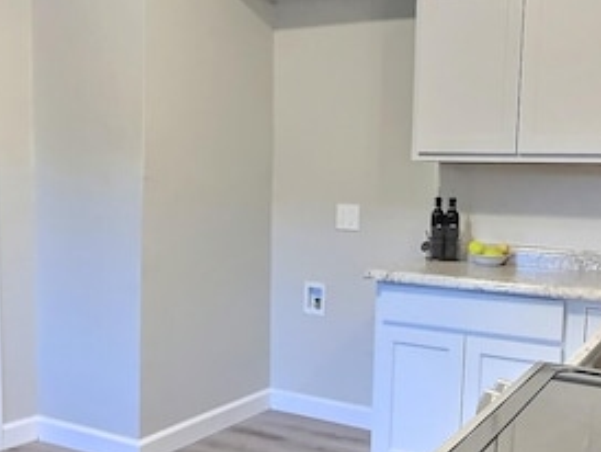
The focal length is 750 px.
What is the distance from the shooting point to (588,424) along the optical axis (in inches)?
38.9

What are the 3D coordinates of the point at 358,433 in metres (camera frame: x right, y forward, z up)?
(0.29, 3.59, -1.01)

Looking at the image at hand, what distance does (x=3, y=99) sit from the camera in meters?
3.31

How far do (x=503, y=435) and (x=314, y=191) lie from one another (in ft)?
9.35

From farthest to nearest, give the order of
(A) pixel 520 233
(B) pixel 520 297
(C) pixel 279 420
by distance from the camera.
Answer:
(C) pixel 279 420 > (A) pixel 520 233 > (B) pixel 520 297

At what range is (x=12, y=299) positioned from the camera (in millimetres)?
3379

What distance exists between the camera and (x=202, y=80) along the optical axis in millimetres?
3394

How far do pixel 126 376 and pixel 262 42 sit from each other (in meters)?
1.70

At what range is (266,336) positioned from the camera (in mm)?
3884

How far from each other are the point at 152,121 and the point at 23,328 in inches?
43.5

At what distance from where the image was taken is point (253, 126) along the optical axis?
3715 millimetres

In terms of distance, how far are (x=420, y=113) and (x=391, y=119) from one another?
48 centimetres

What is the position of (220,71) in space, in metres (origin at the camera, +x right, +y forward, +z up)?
(-0.35, 3.49, 0.69)

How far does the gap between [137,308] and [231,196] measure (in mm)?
741

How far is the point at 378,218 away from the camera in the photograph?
141 inches

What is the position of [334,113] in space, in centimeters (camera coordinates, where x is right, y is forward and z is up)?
(17, 367, 54)

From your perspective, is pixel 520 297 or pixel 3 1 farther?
pixel 3 1

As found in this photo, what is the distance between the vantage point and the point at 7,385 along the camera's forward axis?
3390 mm

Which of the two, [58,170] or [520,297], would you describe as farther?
[58,170]

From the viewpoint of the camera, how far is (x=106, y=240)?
3.23 metres

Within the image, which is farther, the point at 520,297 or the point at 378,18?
the point at 378,18

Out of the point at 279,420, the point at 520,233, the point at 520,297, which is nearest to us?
the point at 520,297

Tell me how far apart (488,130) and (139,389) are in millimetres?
1774
